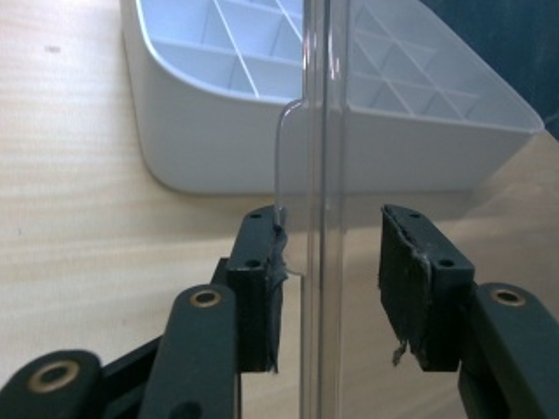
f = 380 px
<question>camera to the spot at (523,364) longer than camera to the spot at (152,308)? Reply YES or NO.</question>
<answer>NO</answer>
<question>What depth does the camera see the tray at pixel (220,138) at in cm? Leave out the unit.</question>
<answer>19.6</answer>
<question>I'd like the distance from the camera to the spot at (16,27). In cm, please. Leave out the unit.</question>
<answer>27.4</answer>
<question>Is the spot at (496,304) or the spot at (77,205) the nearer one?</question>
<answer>spot at (496,304)</answer>
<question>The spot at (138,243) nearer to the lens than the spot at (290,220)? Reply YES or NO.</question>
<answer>NO</answer>
